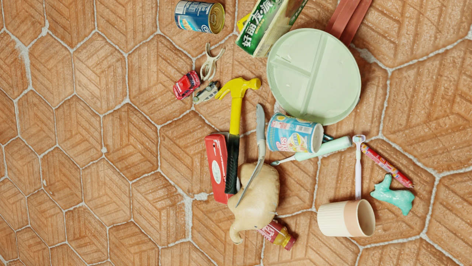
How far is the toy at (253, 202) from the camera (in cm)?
88.1
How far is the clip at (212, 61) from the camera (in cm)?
91.3
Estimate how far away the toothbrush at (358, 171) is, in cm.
78.7
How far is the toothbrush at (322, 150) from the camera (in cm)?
83.4
